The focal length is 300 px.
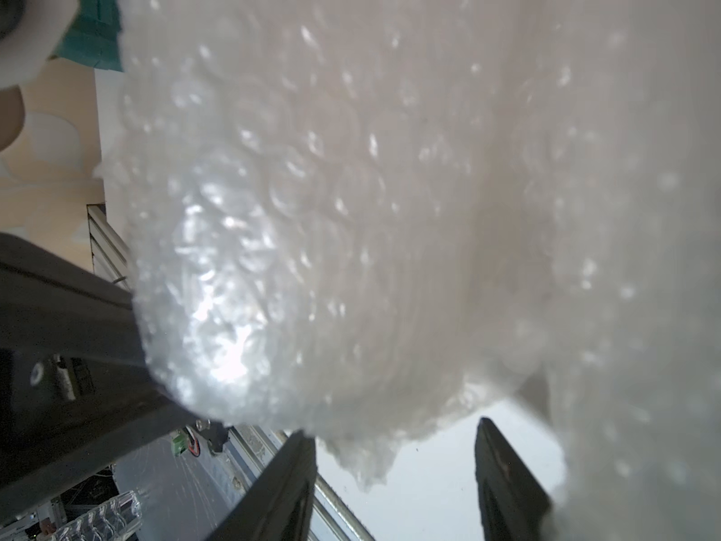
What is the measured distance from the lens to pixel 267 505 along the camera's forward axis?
0.066 m

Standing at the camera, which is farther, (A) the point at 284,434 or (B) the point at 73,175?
(B) the point at 73,175

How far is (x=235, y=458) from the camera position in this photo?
0.833 feet

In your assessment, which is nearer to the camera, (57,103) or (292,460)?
(292,460)

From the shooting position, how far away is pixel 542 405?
0.331 feet

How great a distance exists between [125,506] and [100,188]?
468 mm

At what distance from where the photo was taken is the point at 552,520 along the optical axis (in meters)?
0.059

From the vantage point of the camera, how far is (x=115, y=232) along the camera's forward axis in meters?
0.429

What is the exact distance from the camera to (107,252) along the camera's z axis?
0.454 meters

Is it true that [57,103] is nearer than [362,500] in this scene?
No

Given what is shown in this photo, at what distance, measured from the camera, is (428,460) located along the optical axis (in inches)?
5.29

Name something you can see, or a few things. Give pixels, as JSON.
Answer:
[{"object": "wrap", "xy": [371, 187]}]

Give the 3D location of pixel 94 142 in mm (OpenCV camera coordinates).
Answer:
(-380, -171, 466)

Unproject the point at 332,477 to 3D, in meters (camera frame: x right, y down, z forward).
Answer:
(-0.016, 0.114, 0.181)

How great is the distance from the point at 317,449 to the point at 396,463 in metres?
0.062

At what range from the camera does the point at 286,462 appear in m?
0.077

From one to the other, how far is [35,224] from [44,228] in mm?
10
